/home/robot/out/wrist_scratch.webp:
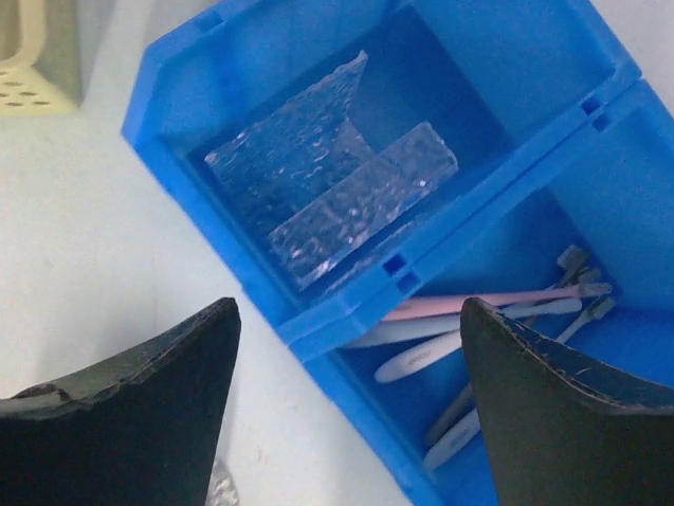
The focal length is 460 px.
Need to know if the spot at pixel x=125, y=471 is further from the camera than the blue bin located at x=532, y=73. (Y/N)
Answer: N
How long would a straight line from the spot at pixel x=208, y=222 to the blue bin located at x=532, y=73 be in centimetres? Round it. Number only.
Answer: 22
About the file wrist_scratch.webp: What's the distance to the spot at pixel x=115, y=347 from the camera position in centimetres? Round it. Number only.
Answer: 30
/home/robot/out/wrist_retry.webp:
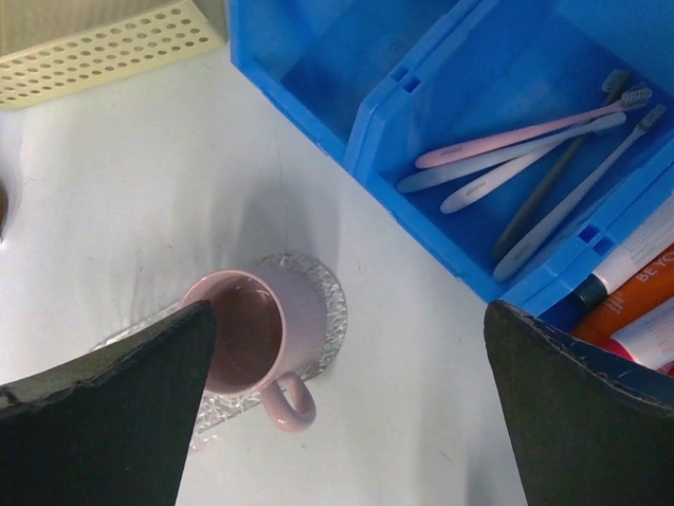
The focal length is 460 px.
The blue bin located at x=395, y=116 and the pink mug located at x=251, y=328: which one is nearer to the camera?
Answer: blue bin
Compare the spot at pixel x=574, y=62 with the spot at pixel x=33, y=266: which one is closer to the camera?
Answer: spot at pixel x=574, y=62
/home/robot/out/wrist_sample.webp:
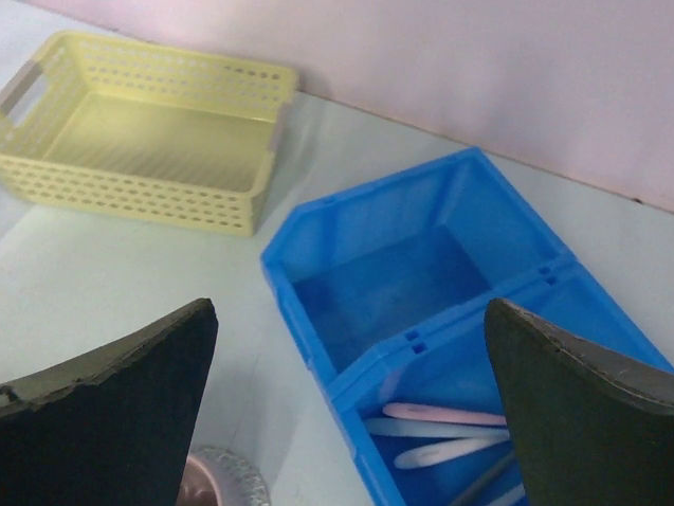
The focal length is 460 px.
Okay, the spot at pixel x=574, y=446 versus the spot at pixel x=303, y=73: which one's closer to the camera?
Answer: spot at pixel x=574, y=446
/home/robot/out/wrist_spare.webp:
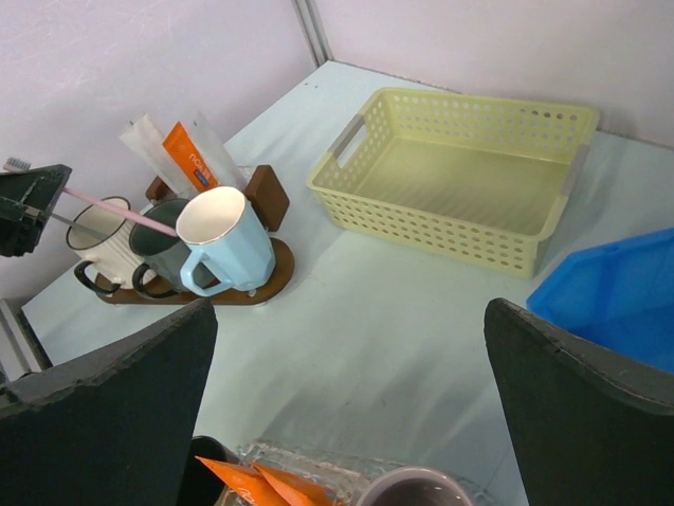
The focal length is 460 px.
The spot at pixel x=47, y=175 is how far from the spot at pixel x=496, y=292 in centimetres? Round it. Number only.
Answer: 48
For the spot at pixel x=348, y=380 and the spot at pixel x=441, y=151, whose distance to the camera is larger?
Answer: spot at pixel x=441, y=151
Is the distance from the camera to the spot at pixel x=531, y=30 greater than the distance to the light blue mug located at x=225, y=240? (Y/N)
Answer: Y
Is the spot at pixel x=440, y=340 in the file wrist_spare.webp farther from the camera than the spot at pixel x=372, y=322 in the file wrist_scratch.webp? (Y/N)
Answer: Y
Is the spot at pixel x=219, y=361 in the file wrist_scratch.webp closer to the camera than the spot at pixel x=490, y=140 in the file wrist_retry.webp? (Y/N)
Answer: Y
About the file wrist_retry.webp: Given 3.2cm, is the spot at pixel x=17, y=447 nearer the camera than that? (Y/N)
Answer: N
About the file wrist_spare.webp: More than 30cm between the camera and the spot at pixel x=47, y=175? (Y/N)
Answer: Y
